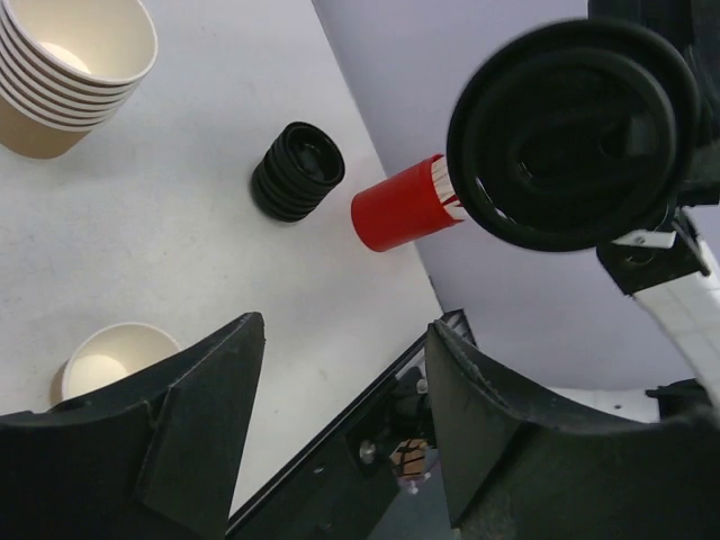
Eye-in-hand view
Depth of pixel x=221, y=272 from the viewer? 0.502 meters
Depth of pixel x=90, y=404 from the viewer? 0.074 meters
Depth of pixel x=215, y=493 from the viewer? 0.103 meters
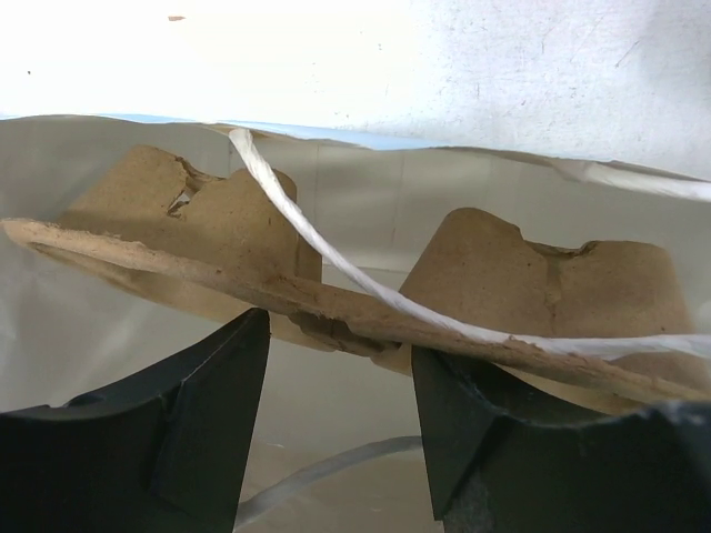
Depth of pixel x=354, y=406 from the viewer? 0.414 meters
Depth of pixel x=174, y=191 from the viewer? 0.129 meters
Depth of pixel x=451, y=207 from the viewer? 0.362 meters
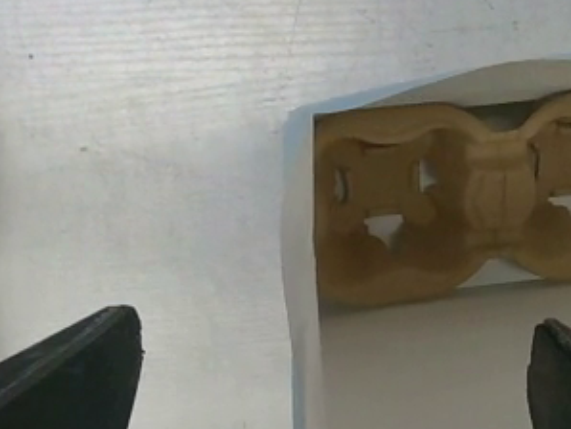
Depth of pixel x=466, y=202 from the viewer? 0.377 meters
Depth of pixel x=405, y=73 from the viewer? 0.416 meters
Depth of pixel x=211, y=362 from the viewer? 0.439 meters
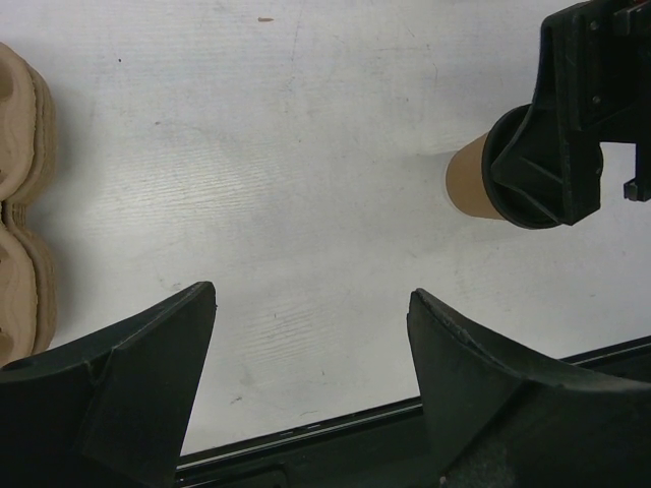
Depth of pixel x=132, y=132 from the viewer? 0.312 meters
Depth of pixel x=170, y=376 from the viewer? 0.108 meters
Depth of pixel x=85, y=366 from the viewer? 0.073 meters
